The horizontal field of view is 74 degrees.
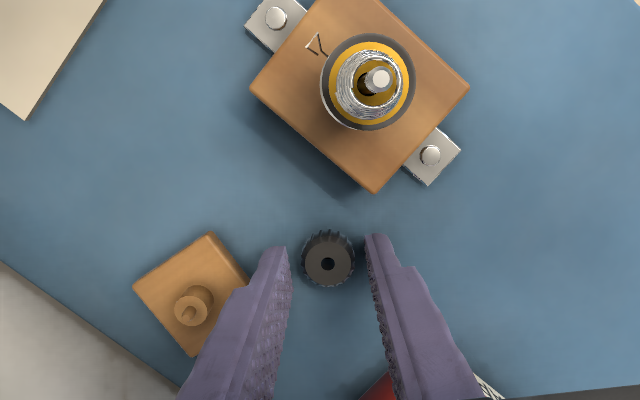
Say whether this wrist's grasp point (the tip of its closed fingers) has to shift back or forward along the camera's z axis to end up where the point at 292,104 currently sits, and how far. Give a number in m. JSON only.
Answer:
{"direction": "back", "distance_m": 0.033}

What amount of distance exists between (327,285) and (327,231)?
2.6 centimetres

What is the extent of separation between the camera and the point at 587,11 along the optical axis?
189mm

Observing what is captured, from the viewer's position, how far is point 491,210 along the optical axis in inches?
8.29

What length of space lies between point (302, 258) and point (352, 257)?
2.4cm

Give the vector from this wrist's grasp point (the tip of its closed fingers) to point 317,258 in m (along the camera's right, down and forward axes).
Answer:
(-0.005, -0.003, -0.005)

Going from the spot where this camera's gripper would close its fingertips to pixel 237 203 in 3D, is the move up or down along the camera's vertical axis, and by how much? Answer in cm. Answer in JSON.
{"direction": "up", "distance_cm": 2.9}

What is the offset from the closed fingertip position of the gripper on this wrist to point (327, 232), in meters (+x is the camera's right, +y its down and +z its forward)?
(0.000, -0.015, 0.001)

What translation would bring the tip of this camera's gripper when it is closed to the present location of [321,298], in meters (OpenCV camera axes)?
(-0.003, 0.021, 0.017)

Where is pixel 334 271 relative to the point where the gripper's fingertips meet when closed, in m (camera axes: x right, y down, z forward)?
(0.003, 0.004, -0.004)

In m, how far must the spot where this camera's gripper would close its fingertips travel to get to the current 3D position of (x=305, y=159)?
0.05

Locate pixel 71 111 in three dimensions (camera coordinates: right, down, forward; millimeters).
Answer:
(-120, -43, 203)

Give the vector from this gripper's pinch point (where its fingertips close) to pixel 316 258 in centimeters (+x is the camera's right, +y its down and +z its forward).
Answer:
(-0.6, -0.3, -0.5)

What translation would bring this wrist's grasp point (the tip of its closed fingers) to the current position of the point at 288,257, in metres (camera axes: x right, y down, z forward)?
(-0.020, -0.001, 0.012)

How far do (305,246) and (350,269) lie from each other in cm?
2.4

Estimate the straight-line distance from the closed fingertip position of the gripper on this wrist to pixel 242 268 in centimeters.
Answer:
4.7

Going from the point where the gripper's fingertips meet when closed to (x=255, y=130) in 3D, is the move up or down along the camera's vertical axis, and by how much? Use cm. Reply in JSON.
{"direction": "up", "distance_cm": 6.4}

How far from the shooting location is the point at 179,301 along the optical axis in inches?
7.91

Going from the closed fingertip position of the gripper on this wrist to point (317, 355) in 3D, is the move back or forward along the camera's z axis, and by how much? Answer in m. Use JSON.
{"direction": "forward", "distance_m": 0.025}

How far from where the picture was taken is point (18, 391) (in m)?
0.18
